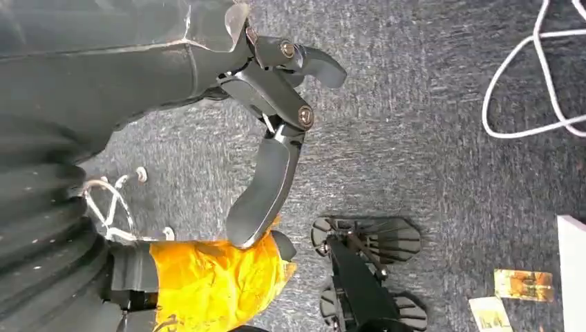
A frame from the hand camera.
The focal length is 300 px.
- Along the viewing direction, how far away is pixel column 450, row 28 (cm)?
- around 53.9 centimetres
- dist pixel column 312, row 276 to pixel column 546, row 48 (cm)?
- around 64.8 centimetres
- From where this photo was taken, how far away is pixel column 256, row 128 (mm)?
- around 737 millimetres
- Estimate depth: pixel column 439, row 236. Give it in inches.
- around 23.6 inches
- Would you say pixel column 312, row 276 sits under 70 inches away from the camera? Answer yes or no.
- yes
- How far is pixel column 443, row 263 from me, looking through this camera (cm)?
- around 60.4 centimetres
